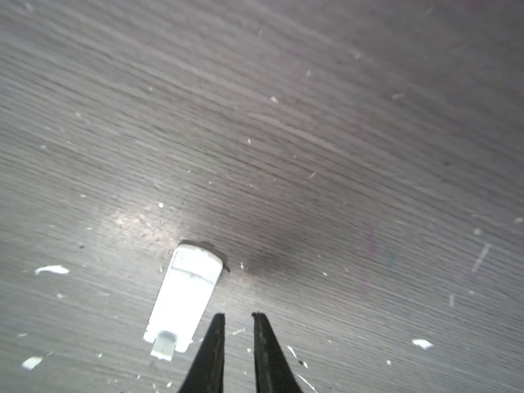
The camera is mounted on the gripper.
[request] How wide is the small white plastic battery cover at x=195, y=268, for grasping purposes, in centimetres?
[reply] 2.5 centimetres
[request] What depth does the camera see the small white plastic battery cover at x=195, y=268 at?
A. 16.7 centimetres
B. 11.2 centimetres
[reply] B
